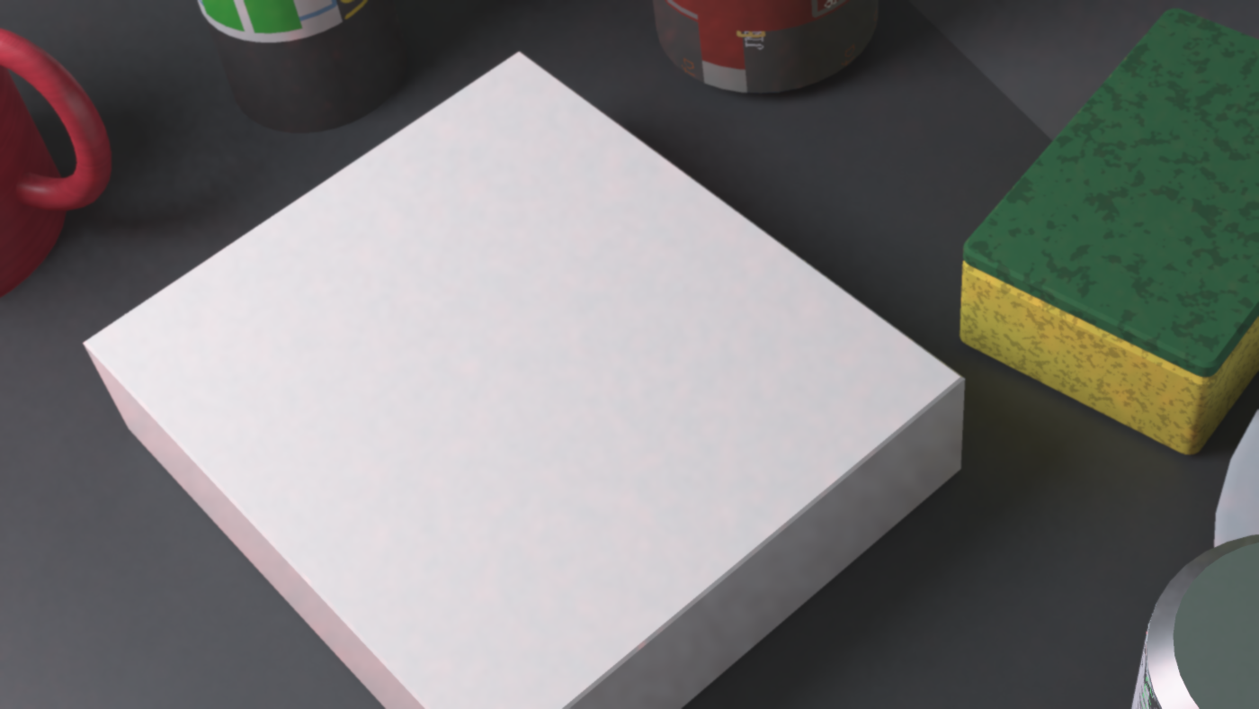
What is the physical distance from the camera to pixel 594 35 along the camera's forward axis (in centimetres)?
63.8

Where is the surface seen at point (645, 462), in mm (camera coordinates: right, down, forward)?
(4, 27, 476)

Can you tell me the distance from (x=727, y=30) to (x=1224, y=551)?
292 mm

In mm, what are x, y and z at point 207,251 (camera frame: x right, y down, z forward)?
(-132, -32, 595)

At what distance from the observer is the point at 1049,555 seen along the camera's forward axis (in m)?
0.494

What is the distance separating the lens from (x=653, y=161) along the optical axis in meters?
0.540

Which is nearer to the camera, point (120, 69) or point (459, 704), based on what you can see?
point (459, 704)

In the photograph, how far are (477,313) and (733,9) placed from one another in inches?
5.33

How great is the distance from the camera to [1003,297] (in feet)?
1.677

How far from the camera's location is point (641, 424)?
0.483 meters

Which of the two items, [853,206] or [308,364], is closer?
[308,364]

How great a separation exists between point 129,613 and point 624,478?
14.5 centimetres

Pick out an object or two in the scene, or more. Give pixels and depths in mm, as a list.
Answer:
- box [531,411]: 490 mm

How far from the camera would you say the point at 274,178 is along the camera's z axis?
0.612 metres

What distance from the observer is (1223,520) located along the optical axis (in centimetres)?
47.3

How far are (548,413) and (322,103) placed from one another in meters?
0.176

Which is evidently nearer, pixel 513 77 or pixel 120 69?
pixel 513 77

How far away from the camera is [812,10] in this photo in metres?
0.580
